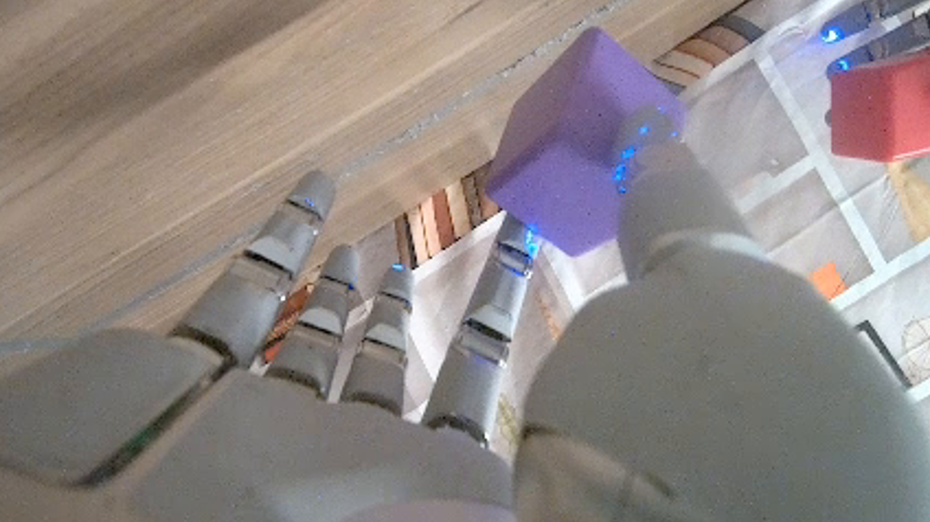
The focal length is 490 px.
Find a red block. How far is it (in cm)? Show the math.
Location: (898, 123)
Opposite edges: (900, 57), (920, 153)
Apparent size = sqrt((920 - 900)^2 + (153 - 57)^2) = 98 px
Actual size ≈ 4.2 cm
Depth = focal length * actual size / apparent size = 490 * 4.2 / 98 = 21.0 cm
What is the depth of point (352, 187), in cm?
43.9
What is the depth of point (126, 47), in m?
0.176
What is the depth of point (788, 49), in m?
0.617
